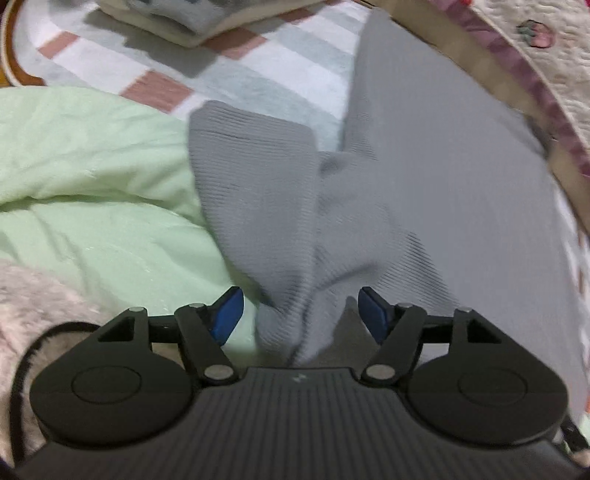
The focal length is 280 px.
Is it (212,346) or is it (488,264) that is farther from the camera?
(488,264)

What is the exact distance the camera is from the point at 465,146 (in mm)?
327

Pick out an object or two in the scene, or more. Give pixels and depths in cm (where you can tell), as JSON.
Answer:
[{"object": "bed", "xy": [280, 70], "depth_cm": 26.4}, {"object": "grey knit garment", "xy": [424, 185], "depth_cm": 27.6}, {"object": "pale green cloth", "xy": [92, 192]}]

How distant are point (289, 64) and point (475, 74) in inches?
17.06

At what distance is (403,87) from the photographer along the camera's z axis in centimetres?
32.2

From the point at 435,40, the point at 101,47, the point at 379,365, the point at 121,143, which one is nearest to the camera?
the point at 379,365

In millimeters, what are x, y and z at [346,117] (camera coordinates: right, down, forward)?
(51, -122, 268)

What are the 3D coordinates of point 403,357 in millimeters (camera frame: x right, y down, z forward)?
(30, 35, 69)

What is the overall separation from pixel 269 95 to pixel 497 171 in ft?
1.143

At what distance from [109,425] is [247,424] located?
0.031m

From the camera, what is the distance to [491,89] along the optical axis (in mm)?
423

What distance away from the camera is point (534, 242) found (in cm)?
31.9

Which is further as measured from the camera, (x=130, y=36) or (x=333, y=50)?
(x=333, y=50)

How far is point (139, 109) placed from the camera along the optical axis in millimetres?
185

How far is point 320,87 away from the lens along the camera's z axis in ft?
0.894

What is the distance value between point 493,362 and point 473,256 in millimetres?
244

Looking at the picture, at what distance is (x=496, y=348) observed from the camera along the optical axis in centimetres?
6.4

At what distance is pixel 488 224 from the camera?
288 millimetres
